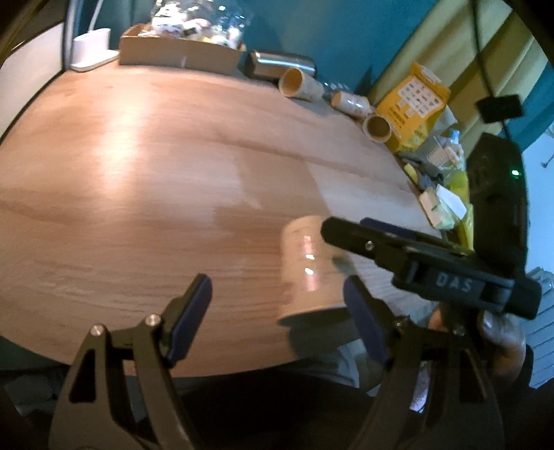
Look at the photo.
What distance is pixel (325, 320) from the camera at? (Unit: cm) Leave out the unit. 18.8
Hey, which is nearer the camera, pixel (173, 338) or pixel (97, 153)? pixel (173, 338)
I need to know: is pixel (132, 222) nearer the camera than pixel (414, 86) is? Yes.
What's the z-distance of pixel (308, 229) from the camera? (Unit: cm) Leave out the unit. 16.6
